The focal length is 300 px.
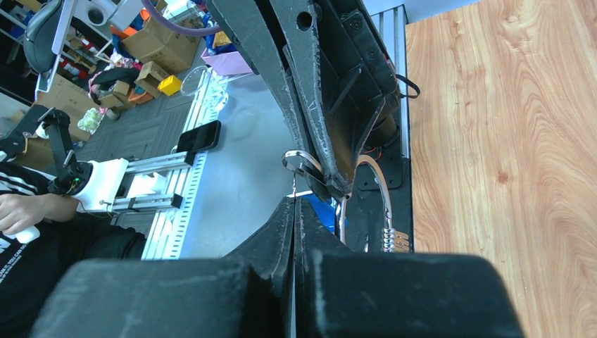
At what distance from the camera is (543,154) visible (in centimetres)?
38.4

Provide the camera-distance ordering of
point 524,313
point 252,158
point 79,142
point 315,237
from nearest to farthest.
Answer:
point 315,237
point 524,313
point 252,158
point 79,142

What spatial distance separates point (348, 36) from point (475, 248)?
1.113 ft

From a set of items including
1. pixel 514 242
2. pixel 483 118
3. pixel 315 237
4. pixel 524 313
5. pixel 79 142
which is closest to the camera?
pixel 315 237

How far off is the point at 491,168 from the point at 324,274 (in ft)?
1.501

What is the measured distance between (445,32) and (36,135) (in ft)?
3.398

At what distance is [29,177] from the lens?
777mm

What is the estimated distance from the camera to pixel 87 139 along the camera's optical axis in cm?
344.2

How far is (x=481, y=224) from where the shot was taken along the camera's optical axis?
386mm

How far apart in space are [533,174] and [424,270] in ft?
1.478

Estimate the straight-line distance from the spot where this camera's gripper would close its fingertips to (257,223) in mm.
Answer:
435

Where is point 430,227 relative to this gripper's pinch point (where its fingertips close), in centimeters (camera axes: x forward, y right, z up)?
(26.6, 19.2, -6.4)

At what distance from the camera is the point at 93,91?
3207 millimetres

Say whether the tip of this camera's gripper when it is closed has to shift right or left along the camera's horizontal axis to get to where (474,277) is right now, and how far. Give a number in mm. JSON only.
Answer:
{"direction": "right", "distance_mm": 25}

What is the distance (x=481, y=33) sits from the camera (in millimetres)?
504

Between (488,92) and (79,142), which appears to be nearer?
(488,92)

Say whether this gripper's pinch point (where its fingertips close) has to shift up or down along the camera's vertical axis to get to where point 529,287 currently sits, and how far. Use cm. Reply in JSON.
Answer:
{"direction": "down", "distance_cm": 11.7}

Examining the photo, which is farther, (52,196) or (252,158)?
(52,196)

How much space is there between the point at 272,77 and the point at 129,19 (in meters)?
0.567

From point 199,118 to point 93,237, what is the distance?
485 mm

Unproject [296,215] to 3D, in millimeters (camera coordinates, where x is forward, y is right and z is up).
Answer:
(115, 0, -18)

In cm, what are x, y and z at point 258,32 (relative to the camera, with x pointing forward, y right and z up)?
(15.2, -1.8, 6.8)

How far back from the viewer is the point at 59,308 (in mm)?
31

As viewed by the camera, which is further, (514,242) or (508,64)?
(508,64)

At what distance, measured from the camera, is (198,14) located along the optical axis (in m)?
1.130

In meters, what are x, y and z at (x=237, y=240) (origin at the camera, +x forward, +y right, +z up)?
(0.577, -0.110, -0.140)

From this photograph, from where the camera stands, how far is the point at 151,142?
8.541 ft
